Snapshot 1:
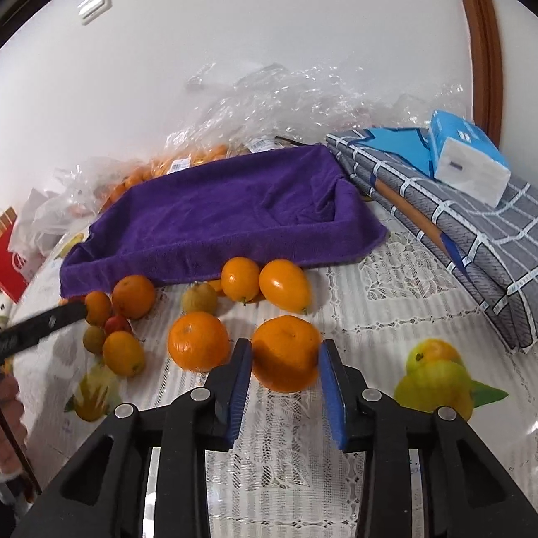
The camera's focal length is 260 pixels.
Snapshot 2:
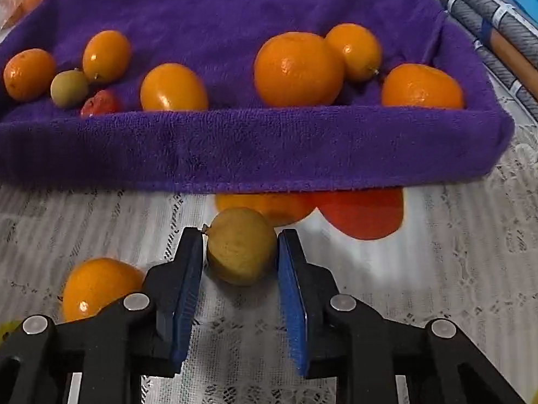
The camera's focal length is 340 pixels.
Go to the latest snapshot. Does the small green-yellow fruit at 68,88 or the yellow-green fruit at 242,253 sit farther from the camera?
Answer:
Between the small green-yellow fruit at 68,88 and the yellow-green fruit at 242,253, the one lying at greater depth is the small green-yellow fruit.
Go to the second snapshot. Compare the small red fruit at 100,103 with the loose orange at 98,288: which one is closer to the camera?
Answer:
Looking at the small red fruit at 100,103 and the loose orange at 98,288, the camera sits closer to the loose orange.
